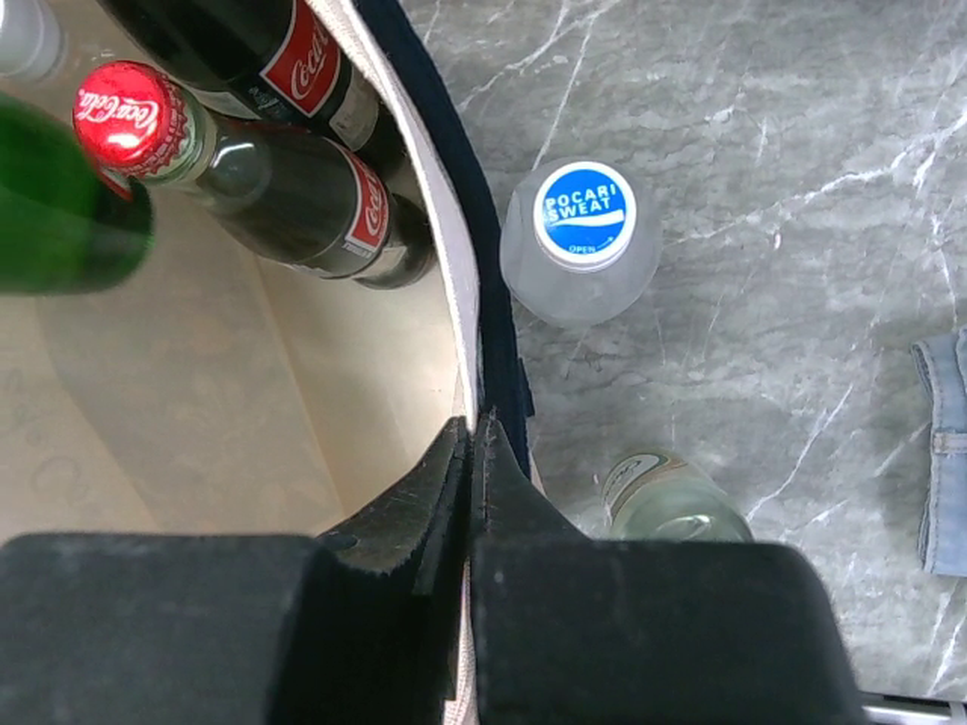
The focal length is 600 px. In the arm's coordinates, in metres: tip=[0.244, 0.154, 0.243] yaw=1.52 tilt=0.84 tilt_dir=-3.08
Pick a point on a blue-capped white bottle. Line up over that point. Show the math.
Blue-capped white bottle: pixel (582, 227)
Where the gripper would land: (538, 374)
Offset right in the picture: about 0.027 m
Offset up in the picture: about 0.056 m
Picture right, in the arm's axes = (cos(yaw), sin(yaw)) = (cos(1.52), sin(1.52)) = (0.051, 0.999)
Picture up, in the arm's axes = (-sin(yaw), cos(yaw)) = (-0.999, 0.051)
Move = offset right * picture right + offset up * picture up = 0.027 * (0.051, 0.999) + 0.056 * (-0.999, 0.051) = (-0.055, 0.030) m
Goal = tip + move = (0.244, 0.154) + (-0.055, 0.030) = (0.189, 0.184) m
Distance to move = sqrt((-0.055)^2 + 0.030^2) = 0.063 m
Lined up before the move (within 0.02 m)? 0.063 >= 0.02, so no
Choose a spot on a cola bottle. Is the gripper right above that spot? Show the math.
Cola bottle: pixel (283, 188)
Where the gripper would land: (538, 374)
Offset right in the picture: about -0.074 m
Offset up in the picture: about 0.075 m
Picture right, in the arm's axes = (cos(yaw), sin(yaw)) = (cos(1.52), sin(1.52)) = (0.051, 0.999)
Picture up, in the arm's axes = (-sin(yaw), cos(yaw)) = (-0.999, 0.051)
Move = offset right * picture right + offset up * picture up = -0.074 * (0.051, 0.999) + 0.075 * (-0.999, 0.051) = (-0.079, -0.070) m
Goal = tip + move = (0.244, 0.154) + (-0.079, -0.070) = (0.165, 0.084) m
Distance to move = sqrt((-0.079)^2 + (-0.070)^2) = 0.106 m
Lined up (within 0.02 m)? 0.106 >= 0.02, so no
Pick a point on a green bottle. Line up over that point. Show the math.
Green bottle: pixel (76, 222)
Where the gripper would land: (538, 374)
Offset right in the picture: about -0.145 m
Offset up in the picture: about 0.064 m
Picture right, in the arm's axes = (cos(yaw), sin(yaw)) = (cos(1.52), sin(1.52)) = (0.051, 0.999)
Picture up, in the arm's axes = (-sin(yaw), cos(yaw)) = (-0.999, 0.051)
Move = offset right * picture right + offset up * picture up = -0.145 * (0.051, 0.999) + 0.064 * (-0.999, 0.051) = (-0.071, -0.142) m
Goal = tip + move = (0.244, 0.154) + (-0.071, -0.142) = (0.173, 0.012) m
Distance to move = sqrt((-0.071)^2 + (-0.142)^2) = 0.159 m
Lined up before the move (within 0.02 m)? 0.159 >= 0.02, so no
